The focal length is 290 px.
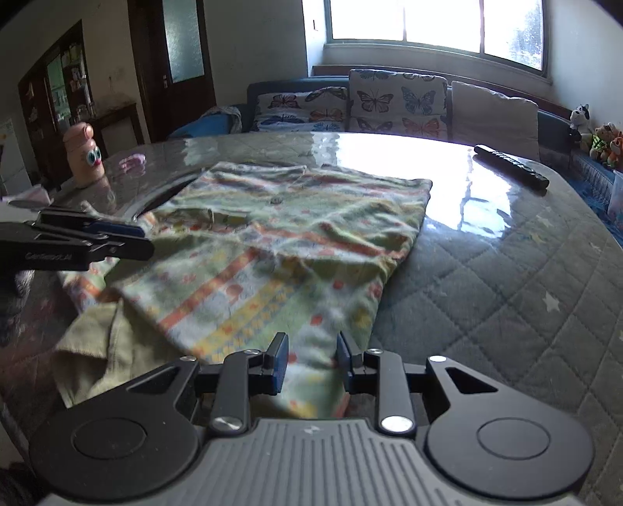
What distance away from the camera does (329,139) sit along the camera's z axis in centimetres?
52.6

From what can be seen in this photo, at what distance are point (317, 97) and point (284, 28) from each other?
0.649m

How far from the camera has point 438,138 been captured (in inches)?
57.46

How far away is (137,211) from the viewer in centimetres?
36.4

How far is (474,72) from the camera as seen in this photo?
1732 millimetres

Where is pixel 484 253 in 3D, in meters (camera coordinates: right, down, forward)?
(0.165, -0.015, 0.240)

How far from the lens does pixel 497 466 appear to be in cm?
3.7

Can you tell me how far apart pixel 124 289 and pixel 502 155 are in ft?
1.975

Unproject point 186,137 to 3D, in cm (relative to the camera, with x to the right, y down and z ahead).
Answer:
(-67.4, -71.5, 134.2)

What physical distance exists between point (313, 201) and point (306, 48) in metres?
1.910

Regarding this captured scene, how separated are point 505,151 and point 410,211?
1612mm

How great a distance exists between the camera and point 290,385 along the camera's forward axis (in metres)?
0.153

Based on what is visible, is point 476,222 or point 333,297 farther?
point 476,222

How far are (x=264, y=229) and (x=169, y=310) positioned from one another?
0.130 metres

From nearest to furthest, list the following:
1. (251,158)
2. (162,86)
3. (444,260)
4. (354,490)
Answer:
1. (354,490)
2. (444,260)
3. (251,158)
4. (162,86)

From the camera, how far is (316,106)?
1603mm

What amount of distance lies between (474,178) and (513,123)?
4.903 feet

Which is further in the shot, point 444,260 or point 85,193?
point 85,193

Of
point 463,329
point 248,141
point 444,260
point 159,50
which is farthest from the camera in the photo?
point 159,50

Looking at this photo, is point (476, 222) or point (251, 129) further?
point (251, 129)

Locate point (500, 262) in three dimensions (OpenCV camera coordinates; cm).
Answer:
(17.8, -0.7, 23.1)

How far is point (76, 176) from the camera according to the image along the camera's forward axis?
0.486m

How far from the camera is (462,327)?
0.599 feet
